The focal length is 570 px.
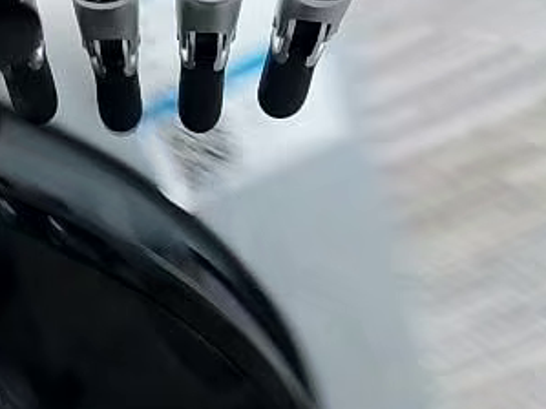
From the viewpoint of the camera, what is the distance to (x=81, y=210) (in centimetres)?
19.7

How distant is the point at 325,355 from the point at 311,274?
0.146ft

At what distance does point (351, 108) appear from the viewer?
0.223 m

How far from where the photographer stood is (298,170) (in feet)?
0.736

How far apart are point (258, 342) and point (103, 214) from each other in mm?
81

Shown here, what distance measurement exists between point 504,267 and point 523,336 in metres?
0.135

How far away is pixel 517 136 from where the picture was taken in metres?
1.131

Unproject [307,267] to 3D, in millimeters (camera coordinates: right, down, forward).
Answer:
(14, 26, 244)

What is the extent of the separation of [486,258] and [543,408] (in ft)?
0.872

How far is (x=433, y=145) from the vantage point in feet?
3.909

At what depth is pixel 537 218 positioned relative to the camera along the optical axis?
941mm

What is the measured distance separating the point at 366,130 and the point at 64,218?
4.53 inches

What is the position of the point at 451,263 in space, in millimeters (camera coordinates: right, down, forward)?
(254, 89, 909)

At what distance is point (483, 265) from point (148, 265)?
76.3 centimetres

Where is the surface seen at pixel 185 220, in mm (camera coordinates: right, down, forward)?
(-33, 6, 217)

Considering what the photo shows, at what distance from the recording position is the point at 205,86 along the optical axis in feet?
0.498

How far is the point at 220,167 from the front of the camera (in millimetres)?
214

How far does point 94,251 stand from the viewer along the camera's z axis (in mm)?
200
